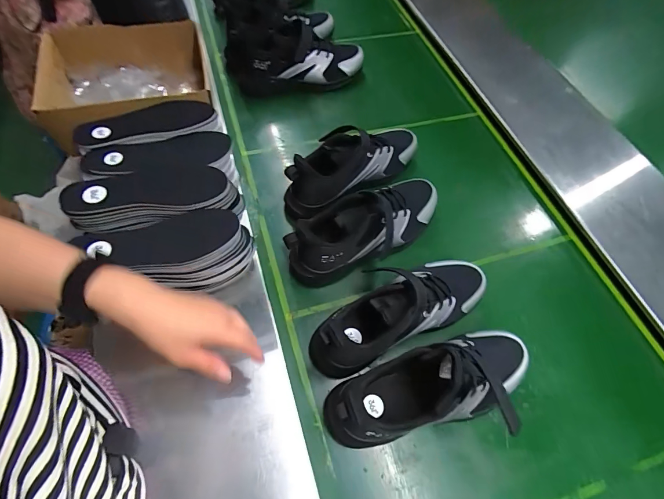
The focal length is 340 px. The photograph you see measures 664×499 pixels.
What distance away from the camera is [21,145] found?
1287mm

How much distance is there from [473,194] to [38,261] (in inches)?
27.39

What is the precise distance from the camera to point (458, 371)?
355 mm

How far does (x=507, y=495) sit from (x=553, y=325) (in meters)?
0.27

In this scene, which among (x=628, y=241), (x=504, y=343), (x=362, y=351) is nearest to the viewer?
(x=362, y=351)

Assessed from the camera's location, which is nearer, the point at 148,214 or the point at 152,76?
the point at 148,214

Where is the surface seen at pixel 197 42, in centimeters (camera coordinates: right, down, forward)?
(-24.9, -38.4, 62.3)

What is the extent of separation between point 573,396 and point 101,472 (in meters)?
0.58

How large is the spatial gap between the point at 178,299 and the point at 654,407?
65.8 centimetres

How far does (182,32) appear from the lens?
24.55 inches

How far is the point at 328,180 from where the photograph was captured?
0.52 metres

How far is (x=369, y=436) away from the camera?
0.40m

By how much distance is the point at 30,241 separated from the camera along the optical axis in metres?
0.29

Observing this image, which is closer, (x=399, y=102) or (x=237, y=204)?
(x=237, y=204)

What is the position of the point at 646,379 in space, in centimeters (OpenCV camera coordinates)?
(47.4, 19.6, 50.5)

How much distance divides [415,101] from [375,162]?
312 millimetres

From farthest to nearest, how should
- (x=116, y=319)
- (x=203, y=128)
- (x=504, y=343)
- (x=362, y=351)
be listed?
1. (x=203, y=128)
2. (x=504, y=343)
3. (x=362, y=351)
4. (x=116, y=319)

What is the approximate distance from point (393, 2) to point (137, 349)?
1.02 metres

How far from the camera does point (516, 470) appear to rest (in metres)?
0.43

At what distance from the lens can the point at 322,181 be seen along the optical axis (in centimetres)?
51.7

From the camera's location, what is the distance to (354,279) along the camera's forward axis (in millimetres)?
591

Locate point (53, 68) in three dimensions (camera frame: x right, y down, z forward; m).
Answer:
(-0.480, -0.311, 0.576)
